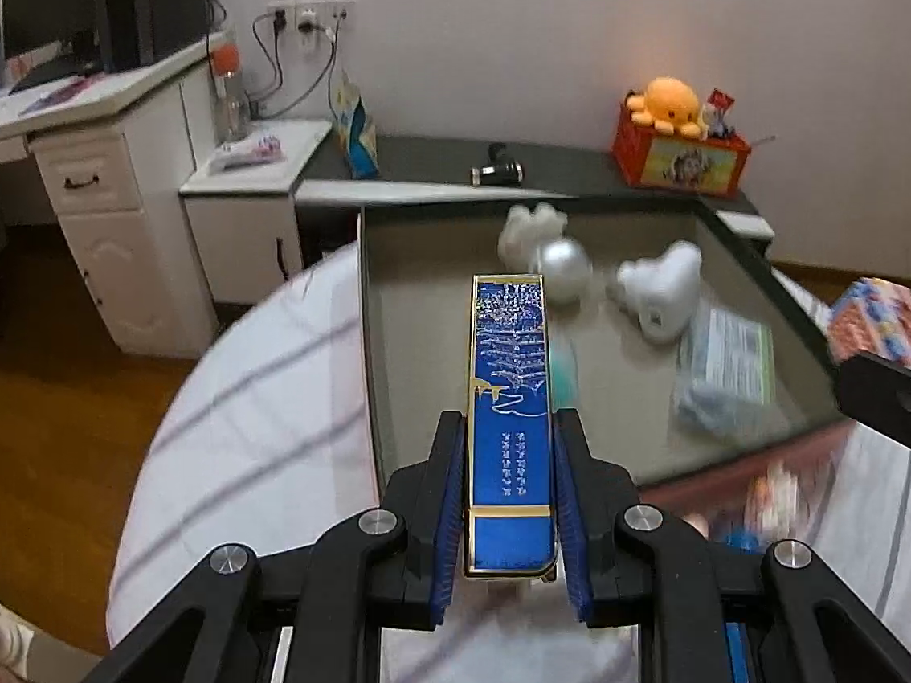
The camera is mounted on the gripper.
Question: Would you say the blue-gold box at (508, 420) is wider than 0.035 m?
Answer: no

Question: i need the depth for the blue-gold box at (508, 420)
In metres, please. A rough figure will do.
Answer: 0.11 m

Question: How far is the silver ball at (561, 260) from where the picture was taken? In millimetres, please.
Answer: 328 mm

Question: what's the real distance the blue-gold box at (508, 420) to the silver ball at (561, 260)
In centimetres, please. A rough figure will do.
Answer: 22 cm

